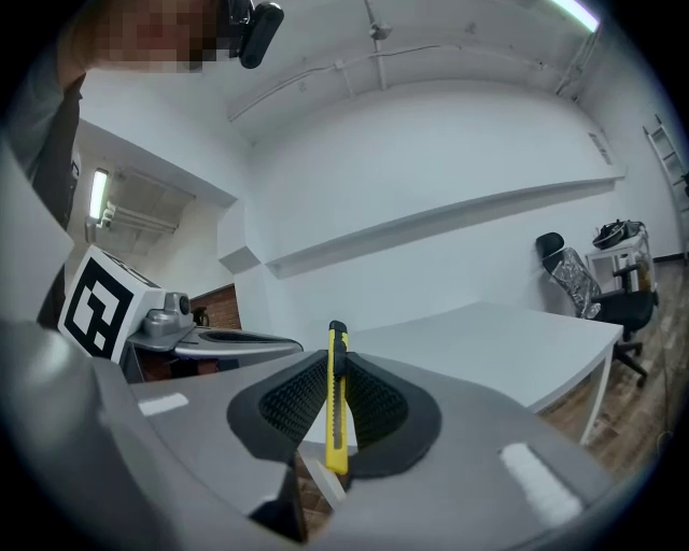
| point <484, 253> observed depth | 1.00 m |
| deeper object, point <295, 137> vs point <453, 173> | point <295, 137> |
| point <489, 290> distance to camera | 0.97 m |
| camera-to-point <306, 318> distance | 1.35 m |
| viewer distance to point <353, 316> | 1.24 m |
